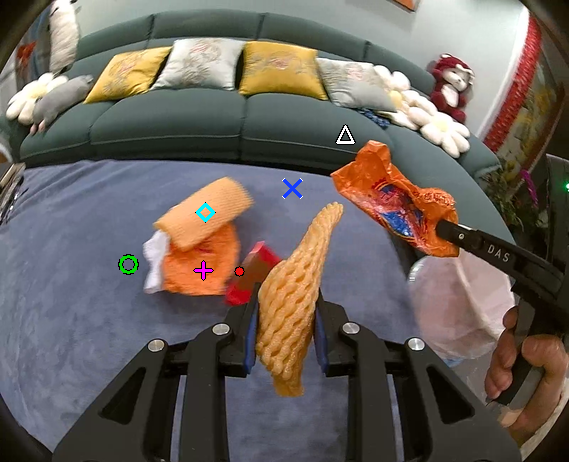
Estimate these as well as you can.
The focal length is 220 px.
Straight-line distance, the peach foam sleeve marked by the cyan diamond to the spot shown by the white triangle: 0.81 m.
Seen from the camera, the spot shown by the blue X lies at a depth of 0.42 m.
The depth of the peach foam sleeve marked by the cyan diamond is 0.26 m.
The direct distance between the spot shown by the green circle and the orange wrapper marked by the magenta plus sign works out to 0.12 m.
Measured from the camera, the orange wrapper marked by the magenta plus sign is 0.24 m away.
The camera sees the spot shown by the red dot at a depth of 0.25 m.
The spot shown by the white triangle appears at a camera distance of 0.86 m.
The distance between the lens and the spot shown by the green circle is 0.25 m.
